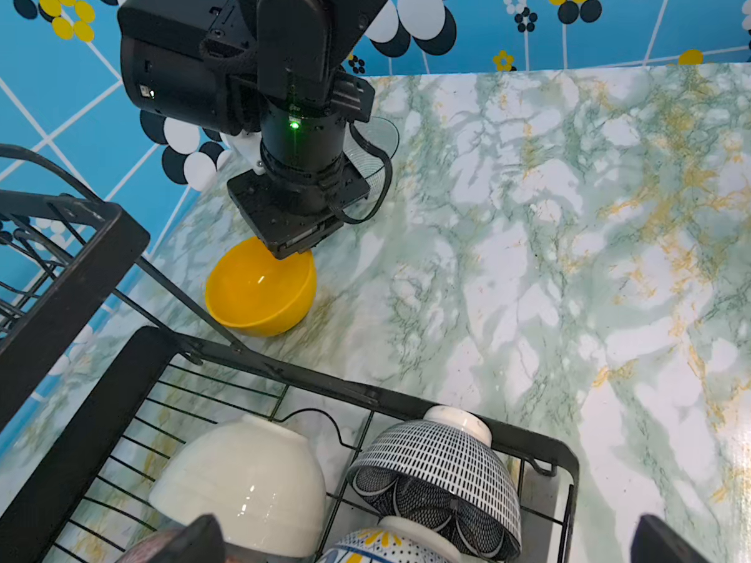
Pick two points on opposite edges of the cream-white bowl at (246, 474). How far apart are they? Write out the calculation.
Physical size ≈ 10.0 cm
Edge pixels: (177, 452), (323, 512)
Size in pixels = √((323 - 177)² + (512 - 452)²) = 158 px
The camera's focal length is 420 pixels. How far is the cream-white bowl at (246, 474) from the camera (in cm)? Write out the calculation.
Depth = focal length · physical size / size in pixels = 420 · 10.0 / 158 = 26.6 cm
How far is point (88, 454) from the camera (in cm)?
38.6
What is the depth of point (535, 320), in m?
0.38
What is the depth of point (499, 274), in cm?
41.9
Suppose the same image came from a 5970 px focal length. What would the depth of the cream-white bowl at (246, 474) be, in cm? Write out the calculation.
Depth = focal length · physical size / size in pixels = 5970 · 10.0 / 158 = 377.8 cm
